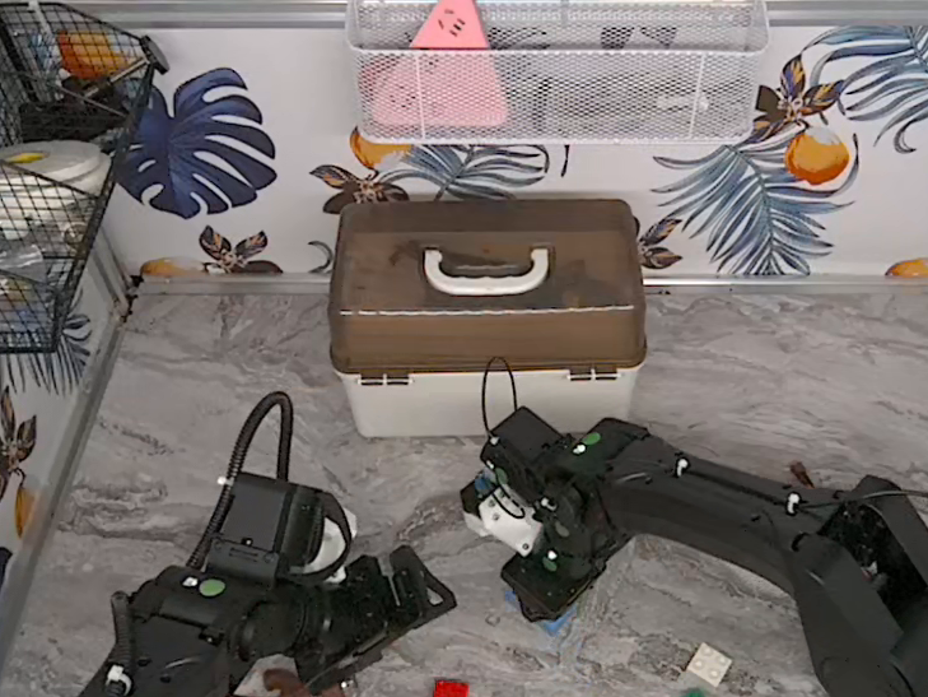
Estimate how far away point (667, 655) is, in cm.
92.6
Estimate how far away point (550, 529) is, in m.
0.81
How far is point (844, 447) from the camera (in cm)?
108.1
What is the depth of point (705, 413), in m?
1.10
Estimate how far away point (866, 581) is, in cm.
60.4
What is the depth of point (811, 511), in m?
0.59
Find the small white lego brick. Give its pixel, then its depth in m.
(708, 663), 0.904 m
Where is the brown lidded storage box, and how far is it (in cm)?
(424, 338), 97.2 cm
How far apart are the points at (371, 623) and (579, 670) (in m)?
0.27
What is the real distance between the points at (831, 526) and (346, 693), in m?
0.49
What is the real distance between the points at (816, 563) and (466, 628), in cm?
47.4
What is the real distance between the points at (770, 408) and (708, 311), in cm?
16.5
